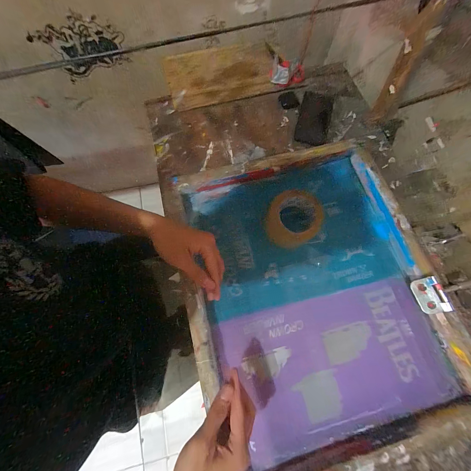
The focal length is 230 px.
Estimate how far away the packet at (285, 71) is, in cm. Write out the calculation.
Edges: (270, 72), (304, 72)
True size ≈ 8.9 cm
Size in pixels = 304 - 270 = 34 px
Depth = focal length × true size / size in pixels = 230 × 8.9 / 34 = 60.2 cm
